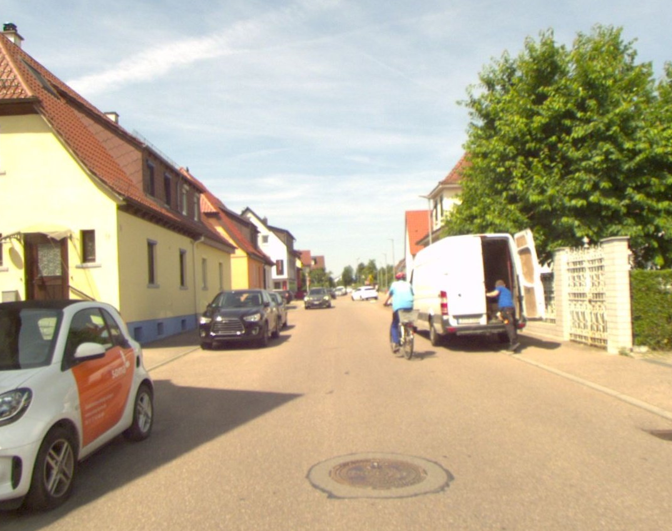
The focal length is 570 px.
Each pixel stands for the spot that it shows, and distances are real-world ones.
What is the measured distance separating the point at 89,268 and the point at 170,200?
7.69m

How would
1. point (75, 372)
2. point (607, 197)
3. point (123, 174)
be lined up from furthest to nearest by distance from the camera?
point (123, 174), point (607, 197), point (75, 372)

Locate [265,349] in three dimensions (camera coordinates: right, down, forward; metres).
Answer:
(-1.93, 2.30, 15.10)

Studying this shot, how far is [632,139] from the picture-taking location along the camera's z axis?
14012 millimetres

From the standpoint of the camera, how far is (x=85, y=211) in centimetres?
1431

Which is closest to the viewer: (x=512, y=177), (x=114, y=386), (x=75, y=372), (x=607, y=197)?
(x=75, y=372)

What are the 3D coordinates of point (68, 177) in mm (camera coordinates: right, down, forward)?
(-6854, -2221, 14331)

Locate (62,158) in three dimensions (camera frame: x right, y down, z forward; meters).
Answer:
(-7.02, -2.69, 14.38)

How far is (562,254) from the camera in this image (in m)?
13.7

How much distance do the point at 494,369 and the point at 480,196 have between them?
9.26m

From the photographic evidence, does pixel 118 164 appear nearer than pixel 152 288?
No

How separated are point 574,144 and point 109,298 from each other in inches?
493

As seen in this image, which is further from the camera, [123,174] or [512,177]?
[123,174]

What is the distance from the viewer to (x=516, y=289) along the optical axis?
1356 cm

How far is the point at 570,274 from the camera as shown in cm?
1370

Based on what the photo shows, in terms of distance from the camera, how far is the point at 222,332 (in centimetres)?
1450

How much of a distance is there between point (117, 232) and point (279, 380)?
6798mm

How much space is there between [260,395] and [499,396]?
3593 mm

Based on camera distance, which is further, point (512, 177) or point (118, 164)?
point (118, 164)

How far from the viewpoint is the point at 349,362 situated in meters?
12.0

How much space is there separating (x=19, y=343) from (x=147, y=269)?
441 inches

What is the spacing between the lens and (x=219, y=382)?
10.4 m

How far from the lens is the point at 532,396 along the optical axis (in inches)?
326
